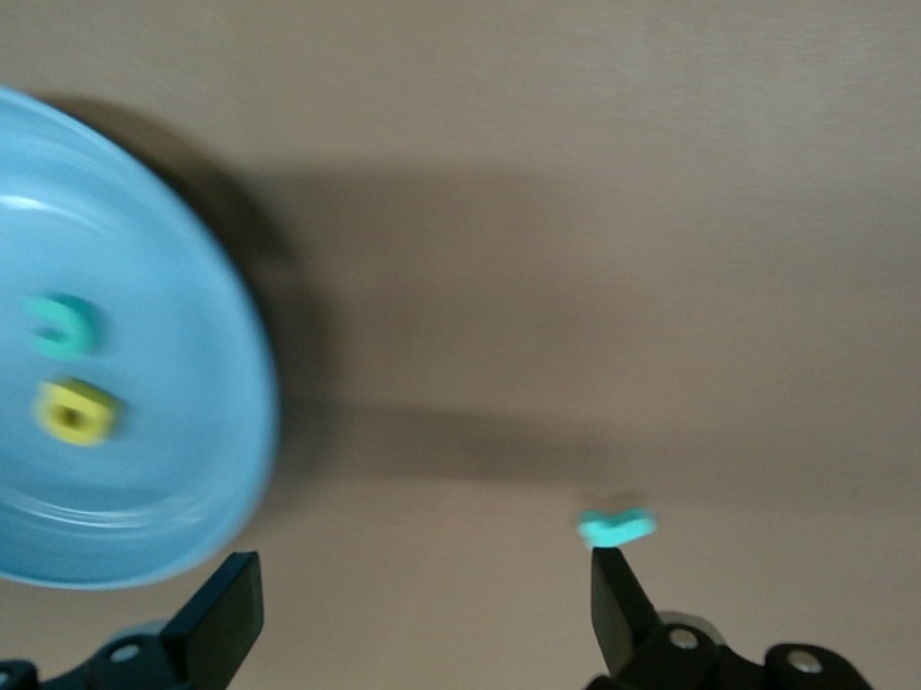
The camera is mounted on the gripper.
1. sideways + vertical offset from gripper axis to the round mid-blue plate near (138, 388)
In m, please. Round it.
0.12 to the left; 0.04 up
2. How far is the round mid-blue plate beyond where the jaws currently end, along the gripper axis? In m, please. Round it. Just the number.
0.06
